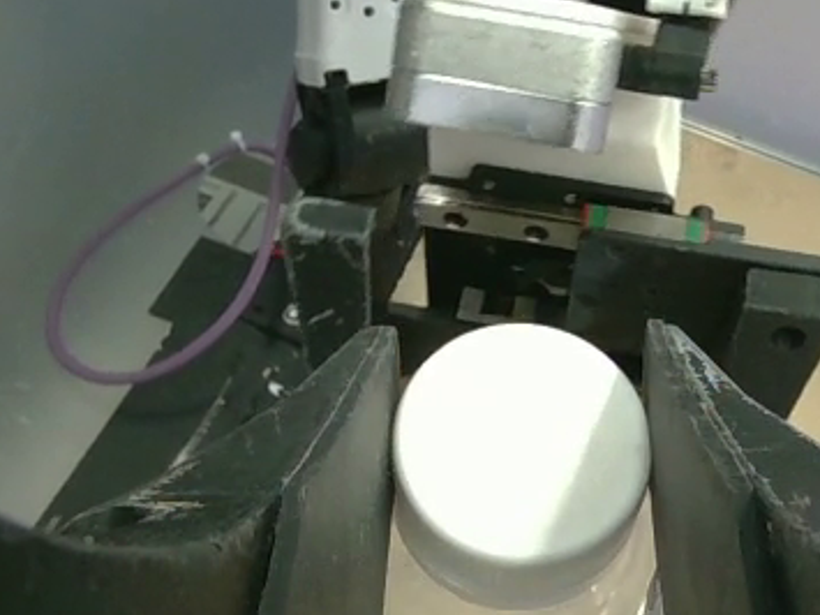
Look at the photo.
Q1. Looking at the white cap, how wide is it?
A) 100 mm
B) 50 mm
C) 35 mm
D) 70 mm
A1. C

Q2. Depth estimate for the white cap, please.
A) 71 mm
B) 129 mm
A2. B

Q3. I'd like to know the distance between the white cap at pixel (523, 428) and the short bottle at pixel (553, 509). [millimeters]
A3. 12 mm

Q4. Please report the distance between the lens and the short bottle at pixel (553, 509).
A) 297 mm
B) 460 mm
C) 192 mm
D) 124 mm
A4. D

